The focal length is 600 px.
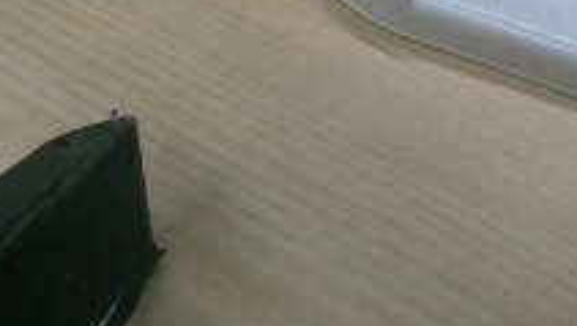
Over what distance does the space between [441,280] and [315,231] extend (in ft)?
0.07

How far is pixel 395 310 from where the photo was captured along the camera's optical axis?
0.304 ft

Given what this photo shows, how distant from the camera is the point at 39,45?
121 mm

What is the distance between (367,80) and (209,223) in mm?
37

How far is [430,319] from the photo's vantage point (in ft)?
0.30

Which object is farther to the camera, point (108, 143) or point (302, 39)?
point (302, 39)

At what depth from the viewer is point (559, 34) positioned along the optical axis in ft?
0.31

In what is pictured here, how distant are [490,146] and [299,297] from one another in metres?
0.04

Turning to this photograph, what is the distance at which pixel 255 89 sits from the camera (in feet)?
0.36

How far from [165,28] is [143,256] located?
47mm

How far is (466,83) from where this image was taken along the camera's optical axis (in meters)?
0.10

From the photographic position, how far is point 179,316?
9.8 centimetres

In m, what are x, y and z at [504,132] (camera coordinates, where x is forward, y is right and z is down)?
(0.100, 0.038, -0.005)

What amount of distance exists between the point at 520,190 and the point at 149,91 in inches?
2.71

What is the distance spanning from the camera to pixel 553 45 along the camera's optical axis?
9.5cm

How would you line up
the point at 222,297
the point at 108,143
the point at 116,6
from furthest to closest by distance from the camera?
the point at 116,6 → the point at 222,297 → the point at 108,143

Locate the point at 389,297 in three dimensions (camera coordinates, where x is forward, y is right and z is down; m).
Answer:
(0.094, 0.016, 0.021)

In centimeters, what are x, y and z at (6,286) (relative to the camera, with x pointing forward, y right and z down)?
(6.1, -2.6, 1.1)

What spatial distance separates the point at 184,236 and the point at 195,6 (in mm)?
46

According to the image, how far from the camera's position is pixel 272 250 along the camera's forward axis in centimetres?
9.9

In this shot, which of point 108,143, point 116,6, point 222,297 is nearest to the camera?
point 108,143

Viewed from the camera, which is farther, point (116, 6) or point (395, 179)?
point (116, 6)

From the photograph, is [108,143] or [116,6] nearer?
[108,143]
